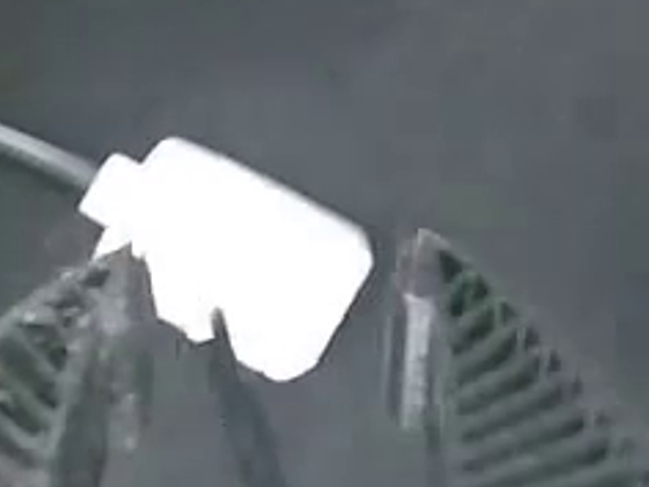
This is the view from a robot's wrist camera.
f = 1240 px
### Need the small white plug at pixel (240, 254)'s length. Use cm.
Roughly 6.0 centimeters at its longest.

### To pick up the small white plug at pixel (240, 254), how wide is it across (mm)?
37 millimeters or so.

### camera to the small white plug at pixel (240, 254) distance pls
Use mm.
257 millimeters or so.

